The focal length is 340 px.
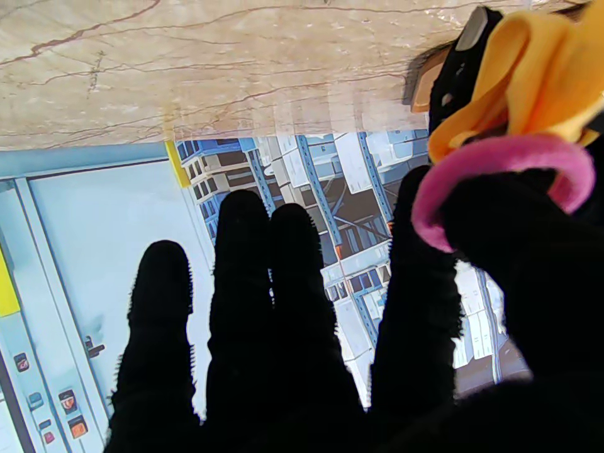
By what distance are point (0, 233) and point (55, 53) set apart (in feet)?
0.814

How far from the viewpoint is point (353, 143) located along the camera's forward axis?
662 millimetres

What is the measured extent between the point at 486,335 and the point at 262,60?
2.652 ft

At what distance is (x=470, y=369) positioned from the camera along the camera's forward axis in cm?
74.3

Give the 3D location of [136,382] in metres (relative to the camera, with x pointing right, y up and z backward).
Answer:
(-0.047, -0.045, -0.098)

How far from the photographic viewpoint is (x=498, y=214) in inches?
2.81

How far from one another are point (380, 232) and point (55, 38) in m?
0.560

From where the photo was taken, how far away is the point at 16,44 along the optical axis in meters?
0.195

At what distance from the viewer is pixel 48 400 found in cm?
35.7

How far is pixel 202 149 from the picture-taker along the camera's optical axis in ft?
1.618

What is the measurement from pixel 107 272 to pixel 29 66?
0.250 metres

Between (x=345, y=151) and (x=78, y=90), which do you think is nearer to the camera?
(x=78, y=90)

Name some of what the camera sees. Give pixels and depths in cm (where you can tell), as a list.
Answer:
- pink band [502,167]
- bunched yellow cloth [560,82]
- marbled bench [156,68]: 25.6 cm

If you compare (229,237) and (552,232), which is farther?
(229,237)

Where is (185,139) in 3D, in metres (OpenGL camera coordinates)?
(-0.154, 0.115, -0.455)

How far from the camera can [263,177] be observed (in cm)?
54.0

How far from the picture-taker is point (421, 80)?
0.383 m

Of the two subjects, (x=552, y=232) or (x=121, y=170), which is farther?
(x=121, y=170)
